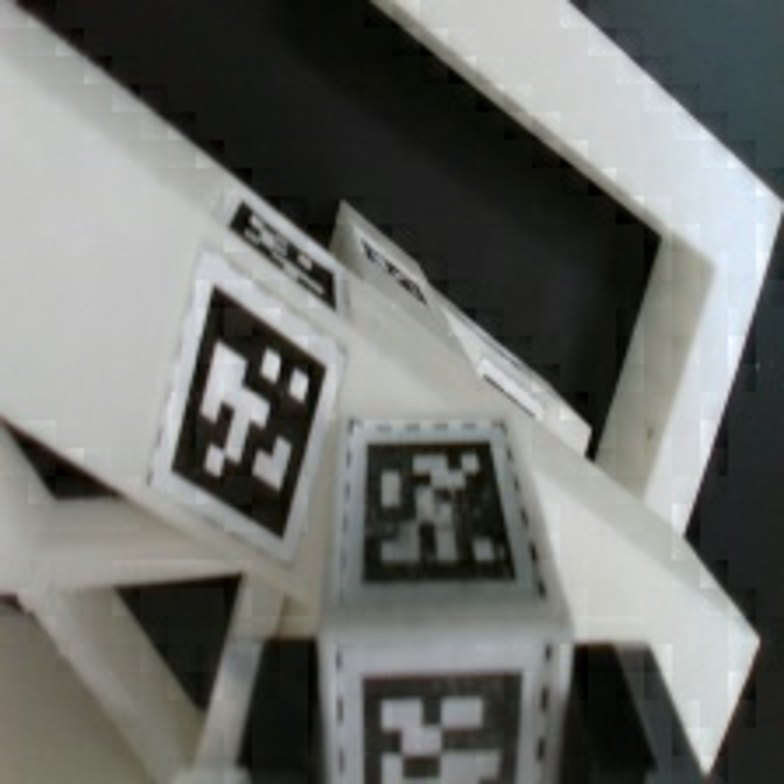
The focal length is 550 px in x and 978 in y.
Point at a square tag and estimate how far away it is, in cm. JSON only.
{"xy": [250, 400], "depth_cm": 10.9}
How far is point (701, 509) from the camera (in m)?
0.234
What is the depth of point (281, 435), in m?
0.111
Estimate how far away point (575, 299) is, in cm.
20.6
